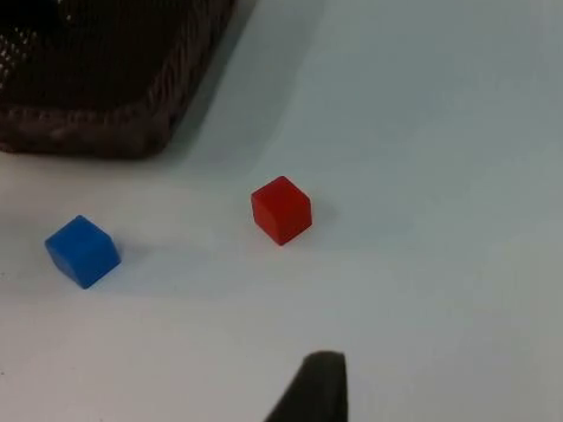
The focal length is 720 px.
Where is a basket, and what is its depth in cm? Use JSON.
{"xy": [118, 44], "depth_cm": 63.4}
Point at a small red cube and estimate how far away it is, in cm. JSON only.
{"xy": [280, 209], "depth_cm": 47.6}
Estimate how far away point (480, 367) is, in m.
0.431
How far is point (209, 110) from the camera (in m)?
0.583
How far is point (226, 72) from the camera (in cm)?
61.3
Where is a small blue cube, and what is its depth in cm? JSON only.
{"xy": [83, 250], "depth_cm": 45.8}
